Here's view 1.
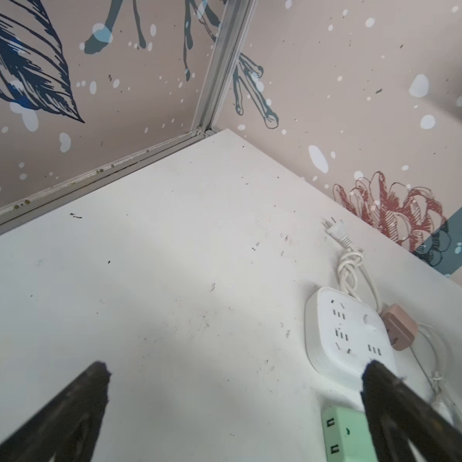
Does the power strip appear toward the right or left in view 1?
Right
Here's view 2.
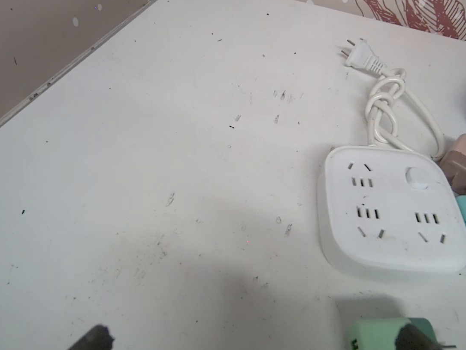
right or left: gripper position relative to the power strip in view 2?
Left
